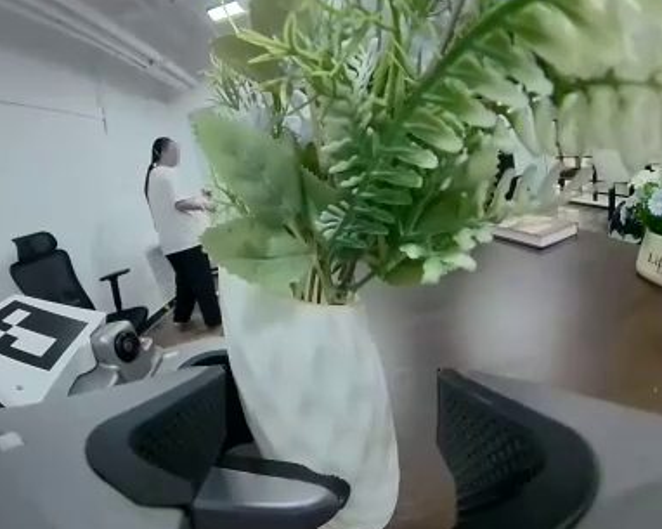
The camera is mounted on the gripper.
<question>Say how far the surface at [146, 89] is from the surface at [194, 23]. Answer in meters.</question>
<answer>Approximately 1.066 meters</answer>
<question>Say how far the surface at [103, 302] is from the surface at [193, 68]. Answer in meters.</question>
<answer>Approximately 3.196 meters</answer>
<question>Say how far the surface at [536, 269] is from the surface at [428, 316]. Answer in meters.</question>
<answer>Approximately 0.248 meters</answer>
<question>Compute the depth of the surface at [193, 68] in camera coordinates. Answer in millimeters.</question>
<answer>Approximately 2791 millimeters</answer>
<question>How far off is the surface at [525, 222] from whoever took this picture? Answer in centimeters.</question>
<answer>Approximately 58.7 centimeters</answer>
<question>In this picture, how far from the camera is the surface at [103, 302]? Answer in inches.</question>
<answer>Approximately 70.2 inches</answer>
